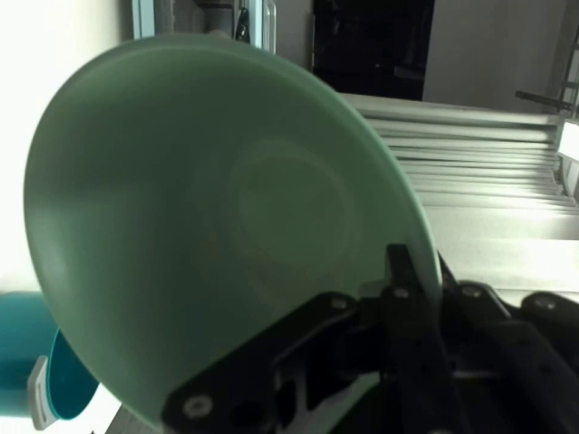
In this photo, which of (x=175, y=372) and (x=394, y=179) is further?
(x=175, y=372)

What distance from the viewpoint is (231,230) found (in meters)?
0.222

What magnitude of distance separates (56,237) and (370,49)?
11.879ft

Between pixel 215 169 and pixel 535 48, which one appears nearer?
pixel 215 169

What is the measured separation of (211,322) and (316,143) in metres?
0.104

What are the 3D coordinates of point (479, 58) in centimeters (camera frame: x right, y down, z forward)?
(150.9, -125.9, 340.4)

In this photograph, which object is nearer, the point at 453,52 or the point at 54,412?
the point at 54,412

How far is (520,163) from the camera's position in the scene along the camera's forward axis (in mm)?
2811

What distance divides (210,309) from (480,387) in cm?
15.5

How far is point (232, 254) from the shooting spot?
0.226m

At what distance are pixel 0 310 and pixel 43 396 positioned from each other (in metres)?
0.087

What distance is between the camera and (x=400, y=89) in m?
3.548

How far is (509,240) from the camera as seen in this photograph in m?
2.270

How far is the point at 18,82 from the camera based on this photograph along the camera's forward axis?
45.2 cm

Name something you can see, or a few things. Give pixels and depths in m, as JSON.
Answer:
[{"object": "green bowl", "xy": [211, 198], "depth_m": 0.216}]

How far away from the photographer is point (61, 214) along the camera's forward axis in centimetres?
19.4

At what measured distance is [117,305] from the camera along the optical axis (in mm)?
209

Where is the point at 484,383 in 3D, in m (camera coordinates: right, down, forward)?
(0.042, 0.035, 0.091)
